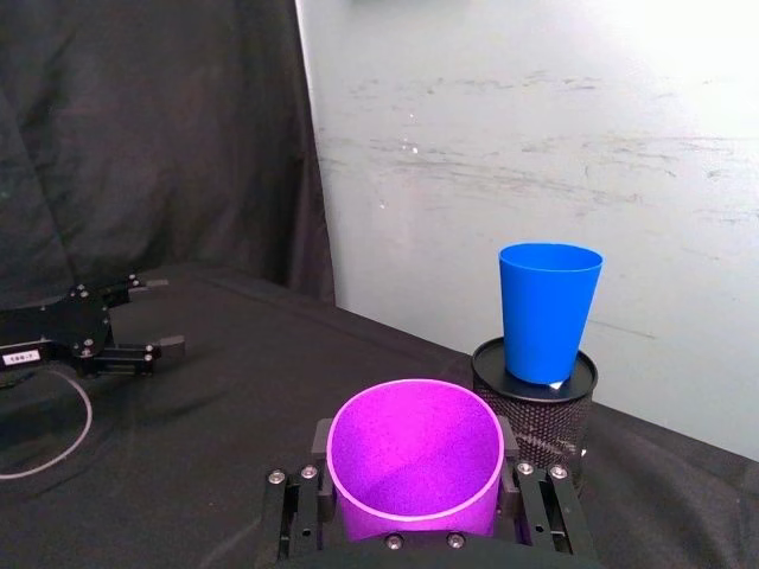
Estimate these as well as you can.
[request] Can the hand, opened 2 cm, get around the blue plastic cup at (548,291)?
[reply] No.
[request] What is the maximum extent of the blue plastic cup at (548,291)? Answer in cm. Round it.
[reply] Around 10 cm.
